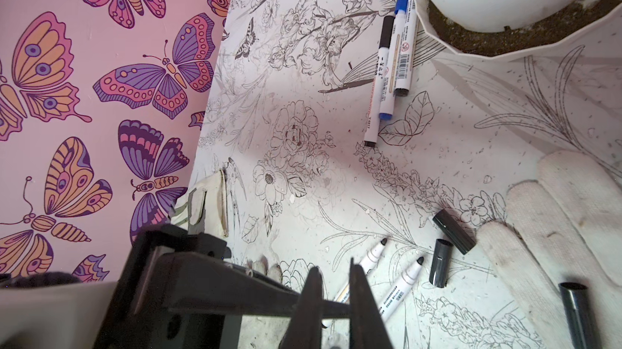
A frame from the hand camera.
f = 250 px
Which way, right or left, should the view swing so the shot moves off the white knitted glove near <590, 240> and onto the black cap near <463, 242>? Answer: Left.
After mirroring the image left-to-right, is the dark cap near <573, 291> on the left or right side? Answer: Left.
Which side of the frame, right or left, would you cut away to lose the dark cap near <573, 291> while keeping the black cap near <463, 242>? Answer: Right.
Does dragging the white knitted glove leftward take it away from the middle of the image? Answer: No.
